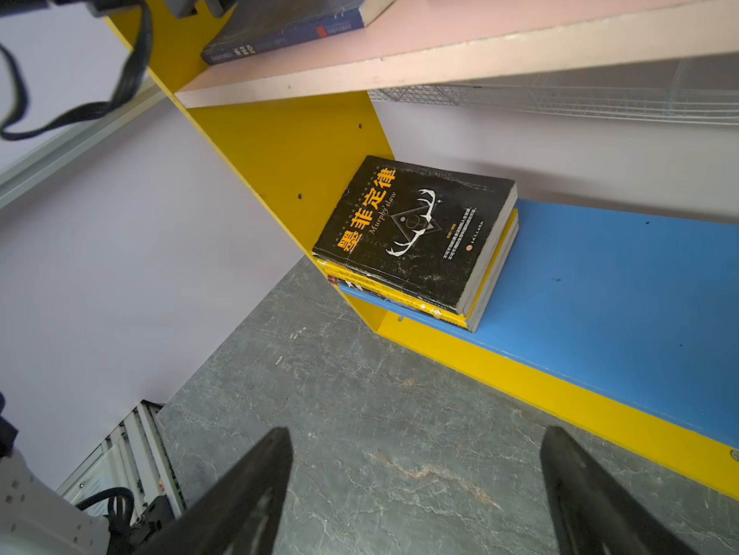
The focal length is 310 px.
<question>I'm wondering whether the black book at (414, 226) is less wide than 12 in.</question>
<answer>yes</answer>
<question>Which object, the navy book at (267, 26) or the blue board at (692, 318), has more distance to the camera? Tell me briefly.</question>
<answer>Farther: the blue board</answer>
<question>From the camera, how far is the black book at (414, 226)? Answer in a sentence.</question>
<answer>It's about 14 in away.</answer>
